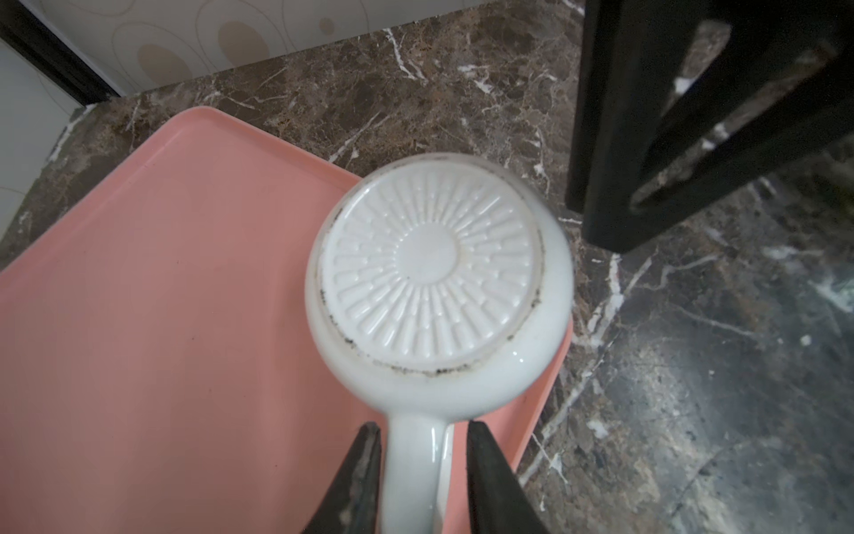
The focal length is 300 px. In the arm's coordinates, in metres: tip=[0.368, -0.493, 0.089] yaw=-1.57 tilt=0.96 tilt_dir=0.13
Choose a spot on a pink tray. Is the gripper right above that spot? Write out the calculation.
Pink tray: pixel (179, 418)
Spot straight below the gripper: (421, 440)
Error right in the picture ≈ -0.158 m
Error up in the picture ≈ 0.011 m
Picture right, in the arm's axes = (cos(yaw), sin(yaw)) = (cos(-1.57), sin(-1.57)) = (0.001, -1.000)
Picture up, in the arm's axes = (-sin(yaw), cos(yaw)) = (1.000, 0.001)
Move = error right * picture right + error up * picture up = -0.158 * (0.001, -1.000) + 0.011 * (1.000, 0.001) = (0.011, 0.158) m
Goal = tip + move = (0.368, -0.493) + (0.011, 0.158) = (0.379, -0.335) m
Length of the move = sqrt(0.011^2 + 0.158^2) = 0.158 m
Lined up (within 0.02 m)? 0.158 >= 0.02, so no
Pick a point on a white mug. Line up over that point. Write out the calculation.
White mug: pixel (440, 273)
Spot straight below the gripper: (421, 440)
Error right in the picture ≈ 0.010 m
Error up in the picture ≈ 0.044 m
Picture right, in the arm's axes = (cos(yaw), sin(yaw)) = (cos(-1.57), sin(-1.57)) = (0.001, -1.000)
Picture up, in the arm's axes = (-sin(yaw), cos(yaw)) = (1.000, 0.001)
Move = error right * picture right + error up * picture up = 0.010 * (0.001, -1.000) + 0.044 * (1.000, 0.001) = (0.044, -0.010) m
Goal = tip + move = (0.368, -0.493) + (0.044, -0.010) = (0.412, -0.503) m
Length of the move = sqrt(0.044^2 + (-0.010)^2) = 0.045 m
Lined up already (within 0.02 m)? 0.045 >= 0.02, so no
